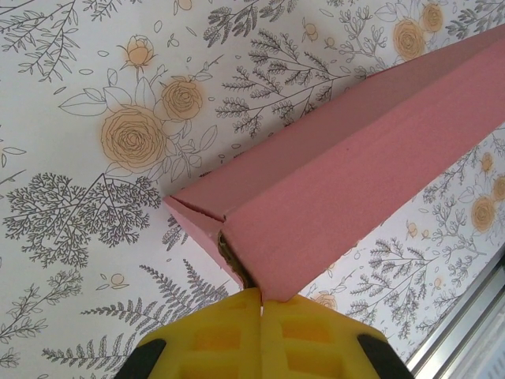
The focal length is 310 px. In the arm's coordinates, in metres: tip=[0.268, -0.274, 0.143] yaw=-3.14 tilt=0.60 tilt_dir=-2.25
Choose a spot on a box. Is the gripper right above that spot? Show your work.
Box: pixel (354, 181)
Where the gripper would land: (186, 241)
Error right in the picture ≈ 0.030 m
Error up in the picture ≈ 0.036 m
Picture right, in the arm's axes = (cos(yaw), sin(yaw)) = (cos(-3.14), sin(-3.14)) = (-1.000, -0.002)
Picture up, in the arm's axes = (-sin(yaw), cos(yaw)) = (0.002, -1.000)
Move = error right × picture right + error up × picture up = 0.030 × (-1.000, -0.002) + 0.036 × (0.002, -1.000) = (-0.030, -0.036) m
Target = tip + move = (0.268, -0.274) + (-0.030, -0.036) = (0.238, -0.310) m
Length of the move = √((-0.030)² + (-0.036)²) = 0.047 m
Lined up (within 0.02 m)? 0.047 ≥ 0.02, so no
